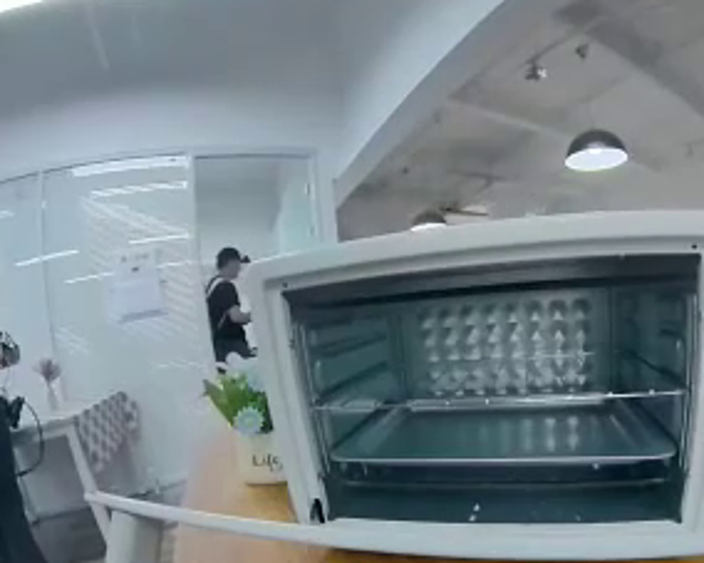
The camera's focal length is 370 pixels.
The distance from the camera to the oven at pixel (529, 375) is 0.5 m.
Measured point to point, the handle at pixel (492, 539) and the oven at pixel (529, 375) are 0.3 m apart.
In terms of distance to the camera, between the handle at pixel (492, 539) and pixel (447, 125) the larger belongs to pixel (447, 125).
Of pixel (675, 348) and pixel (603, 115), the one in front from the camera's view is pixel (675, 348).
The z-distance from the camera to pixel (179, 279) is 3.0 m.
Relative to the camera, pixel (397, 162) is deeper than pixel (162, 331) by 2.4 m.
